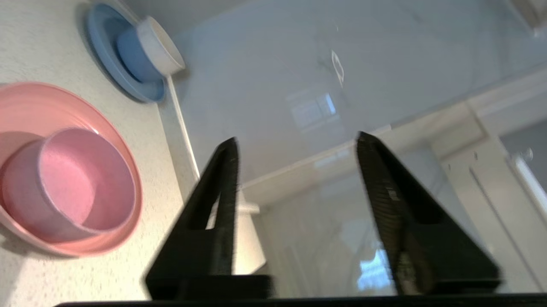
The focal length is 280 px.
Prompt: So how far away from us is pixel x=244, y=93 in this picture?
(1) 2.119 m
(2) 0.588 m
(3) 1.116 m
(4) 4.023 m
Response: 2

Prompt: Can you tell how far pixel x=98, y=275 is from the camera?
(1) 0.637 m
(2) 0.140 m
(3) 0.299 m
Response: 3

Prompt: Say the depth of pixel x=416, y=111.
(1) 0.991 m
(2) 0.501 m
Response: 2

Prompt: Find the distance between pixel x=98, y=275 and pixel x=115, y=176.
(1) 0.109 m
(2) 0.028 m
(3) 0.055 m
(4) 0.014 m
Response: 1

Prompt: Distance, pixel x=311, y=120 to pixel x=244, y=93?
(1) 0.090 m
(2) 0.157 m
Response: 2

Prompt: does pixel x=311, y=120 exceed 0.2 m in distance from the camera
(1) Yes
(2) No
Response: 1

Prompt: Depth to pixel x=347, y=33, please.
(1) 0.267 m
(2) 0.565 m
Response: 2

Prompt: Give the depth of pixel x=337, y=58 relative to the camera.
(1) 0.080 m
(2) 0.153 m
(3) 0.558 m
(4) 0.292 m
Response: 3

